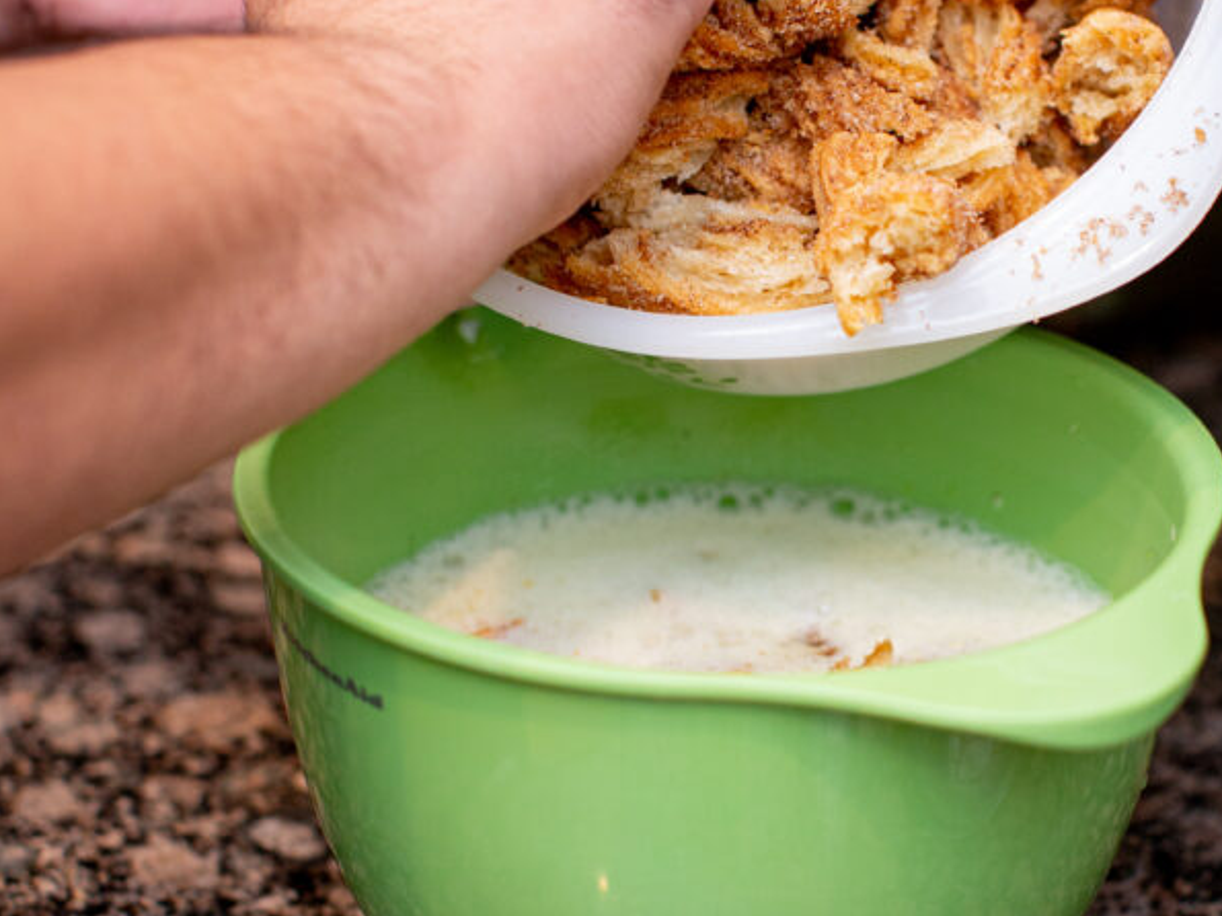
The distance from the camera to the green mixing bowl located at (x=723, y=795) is eight hundred fifteen millimetres.
